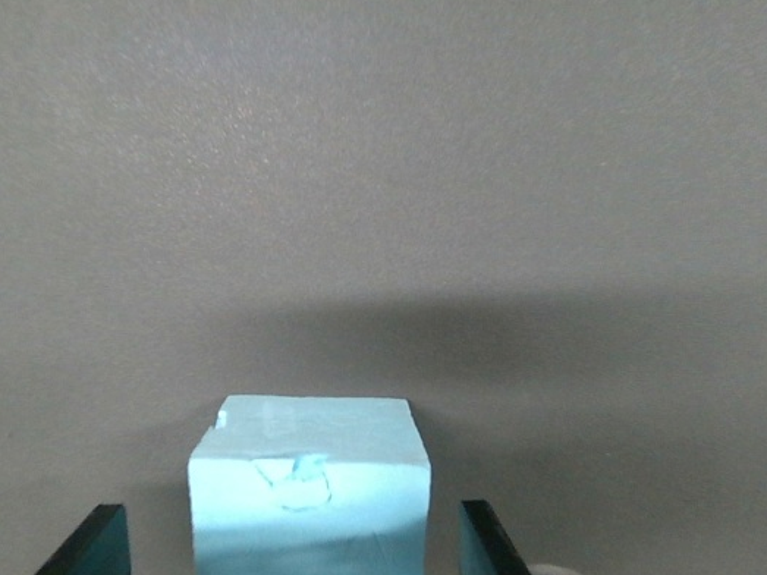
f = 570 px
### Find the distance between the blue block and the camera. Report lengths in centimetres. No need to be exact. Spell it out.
Fourteen centimetres

